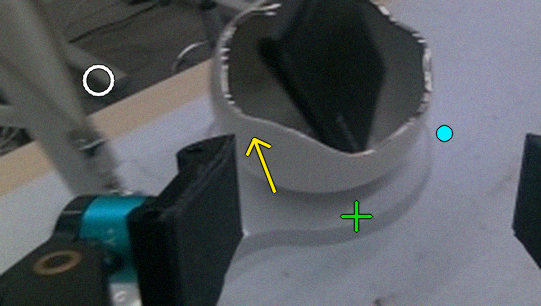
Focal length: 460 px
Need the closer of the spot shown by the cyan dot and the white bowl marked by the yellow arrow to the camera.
the white bowl marked by the yellow arrow
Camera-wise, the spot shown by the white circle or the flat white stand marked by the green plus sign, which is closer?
the flat white stand marked by the green plus sign
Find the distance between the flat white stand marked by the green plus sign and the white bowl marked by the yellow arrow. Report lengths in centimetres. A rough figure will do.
8 centimeters
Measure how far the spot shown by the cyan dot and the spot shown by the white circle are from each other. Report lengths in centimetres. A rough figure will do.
144 centimeters
